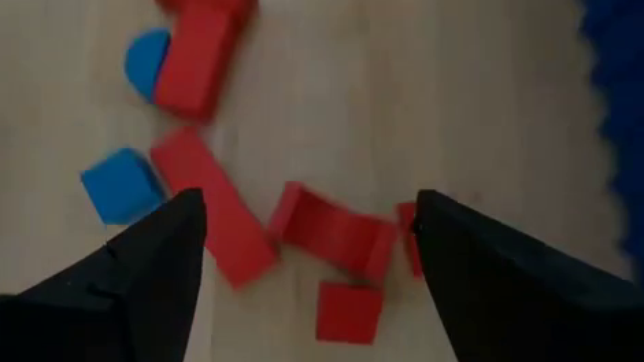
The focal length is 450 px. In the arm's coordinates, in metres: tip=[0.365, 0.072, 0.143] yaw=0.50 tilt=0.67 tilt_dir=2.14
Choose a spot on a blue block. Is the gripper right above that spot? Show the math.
Blue block: pixel (121, 184)
Going straight down, the gripper lands at: (295, 246)
Error right in the image ≈ -0.090 m
Error up in the image ≈ 0.029 m
Image right, in the arm's axes = (cos(yaw), sin(yaw)) = (cos(0.50), sin(0.50)) = (0.878, 0.479)
Image up, in the arm's axes = (-sin(yaw), cos(yaw)) = (-0.479, 0.878)
Move = error right * image right + error up * image up = -0.090 * (0.878, 0.479) + 0.029 * (-0.479, 0.878) = (-0.093, -0.018) m
Target = tip + move = (0.365, 0.072) + (-0.093, -0.018) = (0.272, 0.054) m
Distance to move = sqrt((-0.093)^2 + (-0.018)^2) = 0.095 m
Lined up (within 0.02 m)? 0.095 >= 0.02, so no
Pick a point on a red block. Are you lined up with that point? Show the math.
Red block: pixel (237, 242)
Going straight down, the gripper lands at: (295, 246)
Error right in the image ≈ -0.030 m
Error up in the image ≈ 0.002 m
Image right, in the arm's axes = (cos(yaw), sin(yaw)) = (cos(0.50), sin(0.50)) = (0.878, 0.479)
Image up, in the arm's axes = (-sin(yaw), cos(yaw)) = (-0.479, 0.878)
Move = error right * image right + error up * image up = -0.030 * (0.878, 0.479) + 0.002 * (-0.479, 0.878) = (-0.027, -0.013) m
Target = tip + move = (0.365, 0.072) + (-0.027, -0.013) = (0.338, 0.059) m
Distance to move = sqrt((-0.027)^2 + (-0.013)^2) = 0.030 m
Lined up (within 0.02 m)? 0.030 >= 0.02, so no
